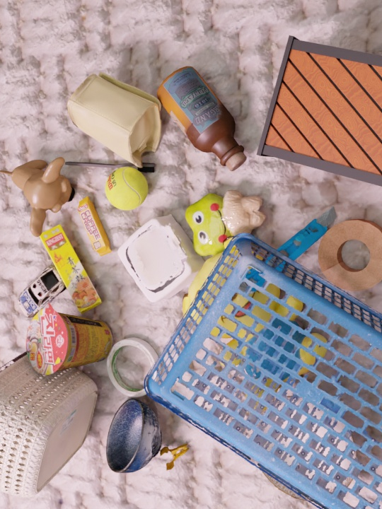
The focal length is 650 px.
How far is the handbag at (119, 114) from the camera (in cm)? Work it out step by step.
Endpoints: (74, 90), (158, 146)
Physical size: about 14.9 cm
Size in pixels = sqrt((158 - 74)^2 + (146 - 90)^2) = 101 px
Distance from the camera = focal length * physical size / size in pixels = 650 * 14.9 / 101 = 95.9 cm
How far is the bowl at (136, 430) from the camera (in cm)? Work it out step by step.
Endpoints: (132, 398), (132, 472)
Physical size: about 11.7 cm
Size in pixels = 472 - 398 = 74 px
Distance from the camera = focal length * physical size / size in pixels = 650 * 11.7 / 74 = 102.8 cm
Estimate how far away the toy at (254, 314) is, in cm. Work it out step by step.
Endpoints: (206, 281), (325, 354)
Physical size: about 19.5 cm
Size in pixels = sqrt((325 - 206)^2 + (354 - 281)^2) = 140 px
Distance from the camera = focal length * physical size / size in pixels = 650 * 19.5 / 140 = 90.5 cm
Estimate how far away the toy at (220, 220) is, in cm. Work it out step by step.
Endpoints: (192, 243), (261, 198)
Physical size: about 11.8 cm
Size in pixels = sqrt((261 - 192)^2 + (243 - 198)^2) = 82 px
Distance from the camera = focal length * physical size / size in pixels = 650 * 11.8 / 82 = 93.5 cm
